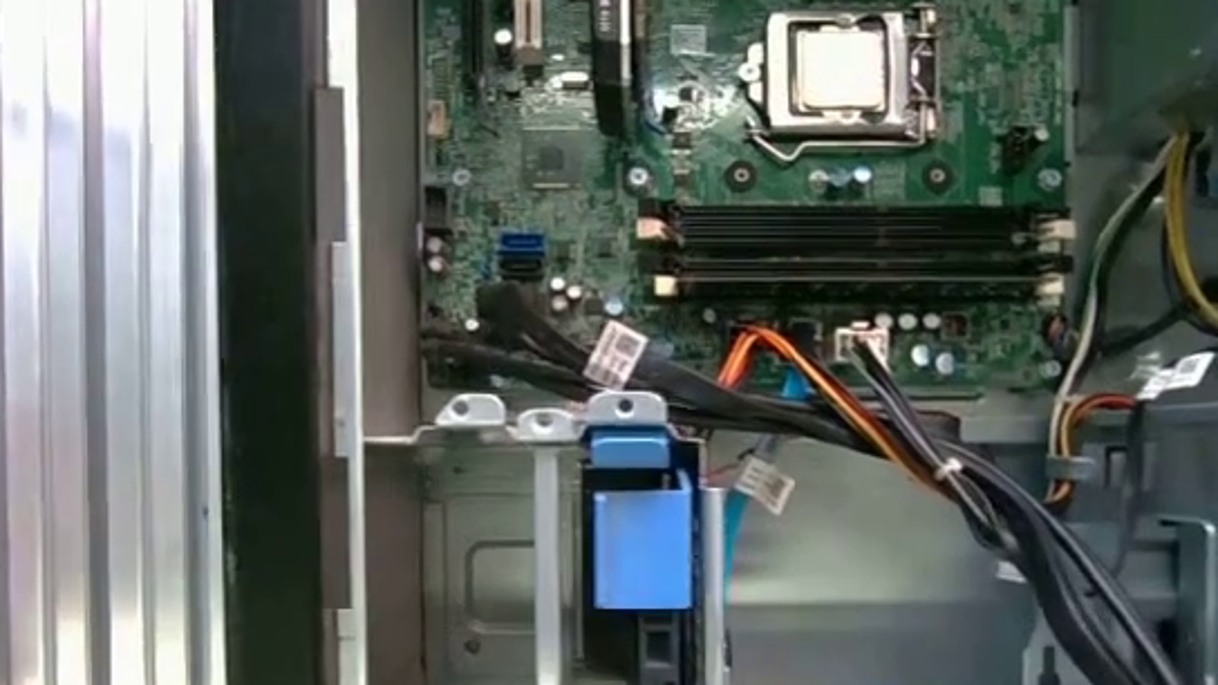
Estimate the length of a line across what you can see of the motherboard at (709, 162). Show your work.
Actual span ≈ 24.3 cm
Edge pixels: (426, 162), (1066, 162)
Span in the image = 1066 - 426 = 640 px
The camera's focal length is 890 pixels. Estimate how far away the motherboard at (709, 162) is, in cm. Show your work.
Distance = focal length * actual span / span in the image = 890 * 24.3 / 640 = 33.8 cm
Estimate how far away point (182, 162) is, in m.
0.347
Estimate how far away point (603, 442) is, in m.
0.190
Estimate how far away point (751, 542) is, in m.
0.355
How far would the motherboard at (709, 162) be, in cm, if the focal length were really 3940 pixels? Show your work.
Distance = focal length * actual span / span in the image = 3940 * 24.3 / 640 = 149.6 cm
